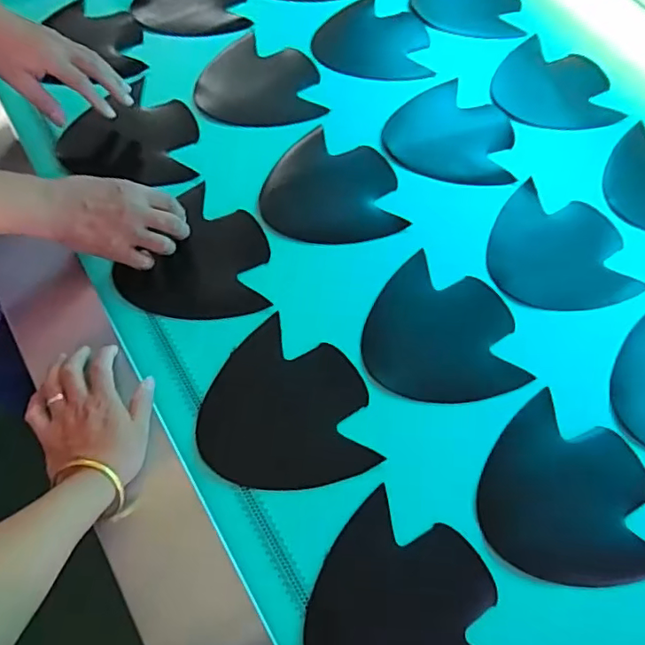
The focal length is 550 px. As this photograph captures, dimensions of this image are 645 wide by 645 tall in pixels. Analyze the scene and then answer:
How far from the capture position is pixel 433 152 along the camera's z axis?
30.73 inches

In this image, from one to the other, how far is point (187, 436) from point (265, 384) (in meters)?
0.10

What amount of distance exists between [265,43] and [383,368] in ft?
1.86

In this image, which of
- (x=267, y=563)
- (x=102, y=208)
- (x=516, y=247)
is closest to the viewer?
(x=267, y=563)

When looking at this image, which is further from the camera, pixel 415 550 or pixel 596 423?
pixel 596 423

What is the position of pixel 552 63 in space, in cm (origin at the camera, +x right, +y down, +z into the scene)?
(36.9, -41.6, 88.6)

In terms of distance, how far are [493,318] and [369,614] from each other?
0.35 meters

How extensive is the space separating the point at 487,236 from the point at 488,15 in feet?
1.54

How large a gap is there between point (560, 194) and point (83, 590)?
0.72 m

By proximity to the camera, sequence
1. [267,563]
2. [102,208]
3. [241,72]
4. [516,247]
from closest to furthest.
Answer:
[267,563], [102,208], [516,247], [241,72]

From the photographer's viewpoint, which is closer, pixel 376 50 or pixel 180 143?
pixel 180 143

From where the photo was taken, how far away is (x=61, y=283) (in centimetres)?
65.6

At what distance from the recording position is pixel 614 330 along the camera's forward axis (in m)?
0.67

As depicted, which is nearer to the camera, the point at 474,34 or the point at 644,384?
the point at 644,384

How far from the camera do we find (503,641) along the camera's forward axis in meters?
0.51

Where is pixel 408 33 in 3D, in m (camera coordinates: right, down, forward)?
(0.142, -0.475, 0.906)

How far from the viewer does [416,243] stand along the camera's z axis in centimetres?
70.4

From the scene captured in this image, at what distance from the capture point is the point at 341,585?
0.53 metres

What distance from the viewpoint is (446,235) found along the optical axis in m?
0.71

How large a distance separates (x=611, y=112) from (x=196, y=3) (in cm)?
68.4

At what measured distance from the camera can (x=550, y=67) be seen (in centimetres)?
87.8

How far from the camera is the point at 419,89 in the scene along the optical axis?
2.734 feet

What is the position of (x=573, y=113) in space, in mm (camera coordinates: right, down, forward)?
(381, -317, 838)
